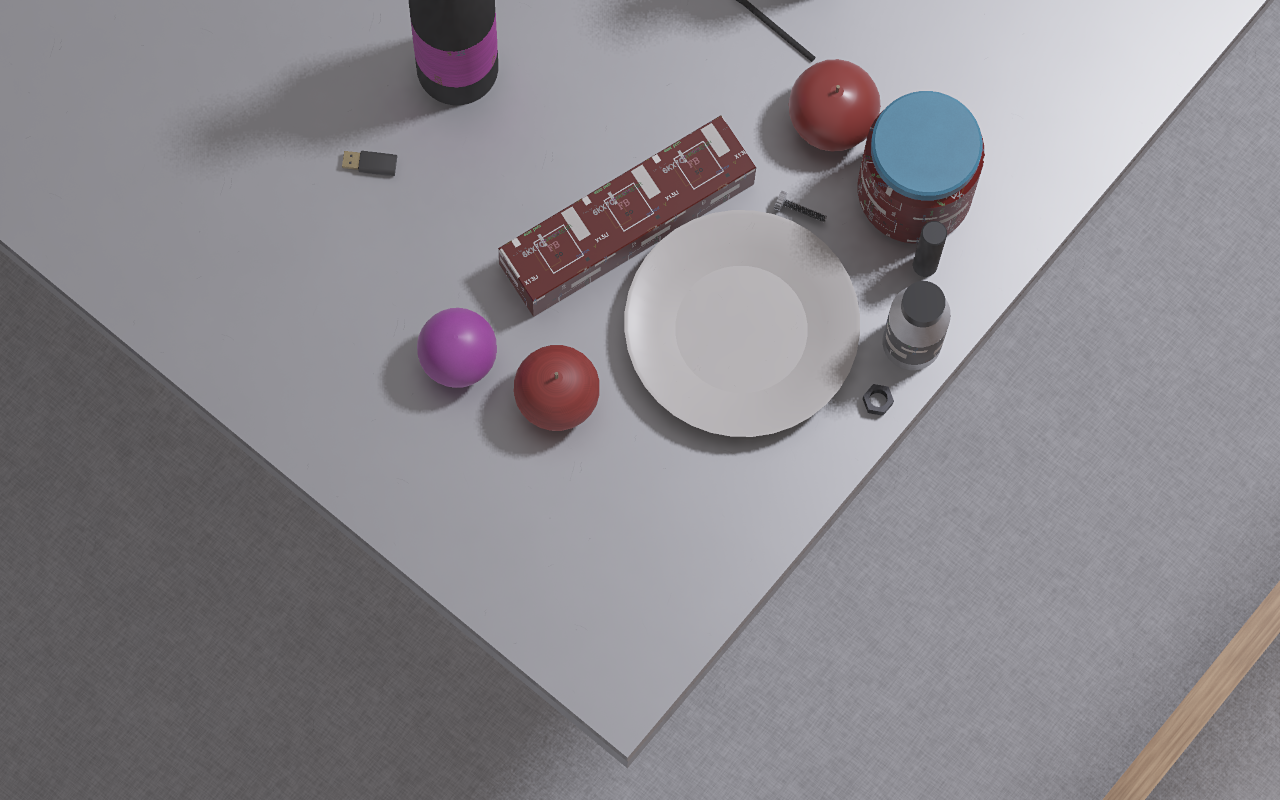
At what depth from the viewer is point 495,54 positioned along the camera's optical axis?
288.1 centimetres

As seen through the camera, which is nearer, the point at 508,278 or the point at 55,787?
the point at 508,278

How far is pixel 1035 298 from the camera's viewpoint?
383.7cm

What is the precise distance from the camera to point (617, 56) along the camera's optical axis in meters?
2.935

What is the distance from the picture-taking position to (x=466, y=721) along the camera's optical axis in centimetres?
372.4

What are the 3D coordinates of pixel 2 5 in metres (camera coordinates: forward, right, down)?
(2.938, -0.466, -0.288)

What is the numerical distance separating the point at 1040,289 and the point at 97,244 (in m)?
1.222

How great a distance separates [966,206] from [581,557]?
37.1 centimetres

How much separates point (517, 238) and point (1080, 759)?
1095mm

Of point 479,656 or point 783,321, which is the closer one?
point 783,321

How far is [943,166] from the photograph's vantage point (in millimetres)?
2801

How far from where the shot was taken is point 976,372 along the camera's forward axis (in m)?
3.817

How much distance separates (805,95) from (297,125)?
370mm

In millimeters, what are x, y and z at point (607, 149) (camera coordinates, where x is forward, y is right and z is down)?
(2917, -24, -182)

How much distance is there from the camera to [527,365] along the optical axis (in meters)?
2.825

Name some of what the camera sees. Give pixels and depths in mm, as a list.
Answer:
- plug [370, 162]: 2903 mm
- cylinder [929, 248]: 2828 mm

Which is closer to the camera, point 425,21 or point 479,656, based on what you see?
point 425,21

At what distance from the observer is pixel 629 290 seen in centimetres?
286.7
